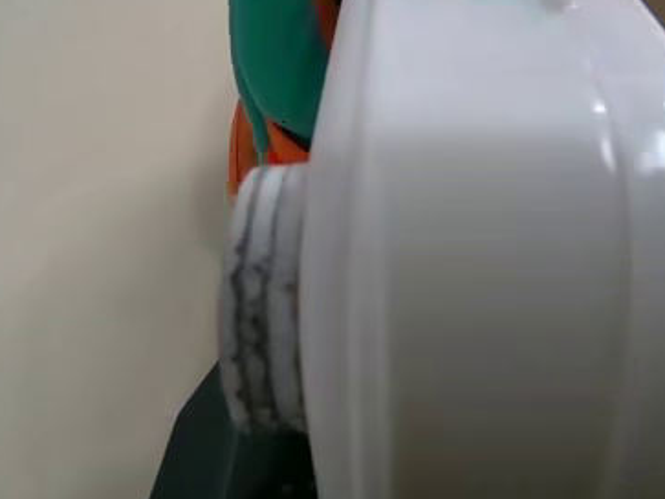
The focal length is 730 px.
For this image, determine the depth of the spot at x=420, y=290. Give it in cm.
5.3 cm

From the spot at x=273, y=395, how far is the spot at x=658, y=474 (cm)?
3.0 cm

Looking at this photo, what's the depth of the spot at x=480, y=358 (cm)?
5.3 cm

